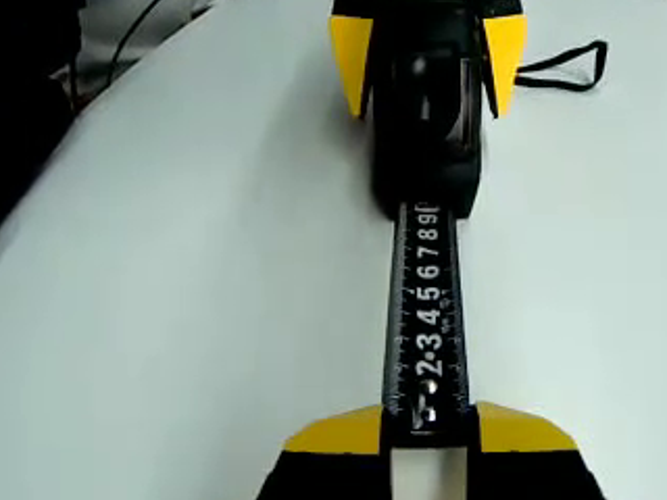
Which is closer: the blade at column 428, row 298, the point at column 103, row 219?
The blade at column 428, row 298
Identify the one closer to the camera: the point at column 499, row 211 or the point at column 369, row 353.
The point at column 369, row 353
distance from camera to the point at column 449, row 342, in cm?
13.3 cm
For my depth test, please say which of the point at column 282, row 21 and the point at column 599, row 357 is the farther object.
The point at column 282, row 21
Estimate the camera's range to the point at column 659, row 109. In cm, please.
22.0 cm
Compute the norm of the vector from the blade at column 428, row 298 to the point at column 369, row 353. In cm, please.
2.7 cm
